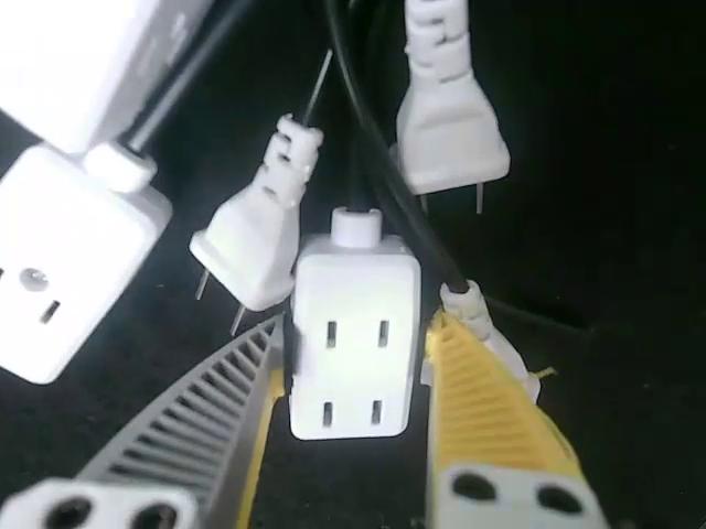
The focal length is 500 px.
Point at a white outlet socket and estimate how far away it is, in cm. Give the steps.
Pixel: (353, 364)
Opposite edges: (291, 323), (419, 325)
Span in pixels = sqrt((419 - 291)**2 + (325 - 323)**2) = 128 px
Real span ~ 3.1 cm
Depth = focal length * real span / span in pixels = 500 * 3.1 / 128 = 12.1 cm
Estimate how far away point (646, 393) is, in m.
0.150
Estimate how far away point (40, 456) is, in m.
0.157
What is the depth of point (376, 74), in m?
0.113
